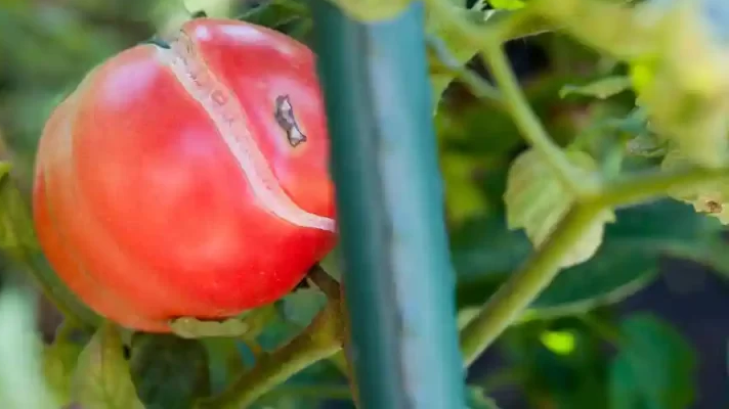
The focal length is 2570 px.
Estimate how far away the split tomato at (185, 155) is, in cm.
55.1
